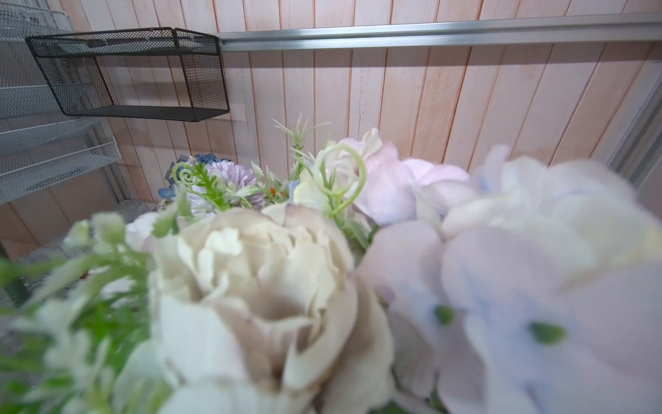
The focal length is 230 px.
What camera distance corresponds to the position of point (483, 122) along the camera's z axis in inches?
17.36

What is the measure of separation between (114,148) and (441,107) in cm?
80.5

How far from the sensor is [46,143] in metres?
0.515

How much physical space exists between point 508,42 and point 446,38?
88 mm

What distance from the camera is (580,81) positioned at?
381 millimetres

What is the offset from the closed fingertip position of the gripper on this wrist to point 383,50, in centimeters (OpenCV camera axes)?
(13.0, -31.7, 33.7)

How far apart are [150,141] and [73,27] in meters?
0.273

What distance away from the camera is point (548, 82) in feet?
1.287

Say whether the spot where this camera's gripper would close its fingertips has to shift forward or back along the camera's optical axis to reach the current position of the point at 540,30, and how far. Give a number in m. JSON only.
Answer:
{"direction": "forward", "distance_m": 0.242}

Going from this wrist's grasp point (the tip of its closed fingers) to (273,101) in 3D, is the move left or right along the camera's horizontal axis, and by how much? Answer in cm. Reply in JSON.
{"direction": "left", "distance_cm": 9.2}

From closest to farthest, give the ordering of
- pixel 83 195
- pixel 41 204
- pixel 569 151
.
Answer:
pixel 569 151
pixel 41 204
pixel 83 195

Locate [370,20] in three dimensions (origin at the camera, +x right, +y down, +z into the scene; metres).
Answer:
(0.102, -0.310, 0.417)

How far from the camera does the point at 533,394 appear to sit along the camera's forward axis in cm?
5.0

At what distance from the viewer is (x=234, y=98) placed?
540 millimetres

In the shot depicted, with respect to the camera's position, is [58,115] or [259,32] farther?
[58,115]

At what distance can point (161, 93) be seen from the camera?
0.573 meters

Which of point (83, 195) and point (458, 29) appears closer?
point (458, 29)

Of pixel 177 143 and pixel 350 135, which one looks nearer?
pixel 350 135

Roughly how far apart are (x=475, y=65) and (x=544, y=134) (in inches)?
7.01

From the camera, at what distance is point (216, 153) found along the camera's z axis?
0.614m

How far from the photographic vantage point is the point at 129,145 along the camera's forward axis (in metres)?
0.670

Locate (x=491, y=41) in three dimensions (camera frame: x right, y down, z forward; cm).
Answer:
(27.1, -23.1, 35.2)

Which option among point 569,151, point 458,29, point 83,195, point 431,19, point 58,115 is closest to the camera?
point 458,29

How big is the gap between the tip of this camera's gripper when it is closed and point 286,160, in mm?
508

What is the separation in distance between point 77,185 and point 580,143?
1.155 meters

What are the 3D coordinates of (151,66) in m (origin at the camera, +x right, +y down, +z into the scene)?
(-0.388, -0.305, 0.550)

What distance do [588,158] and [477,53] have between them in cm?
27.5
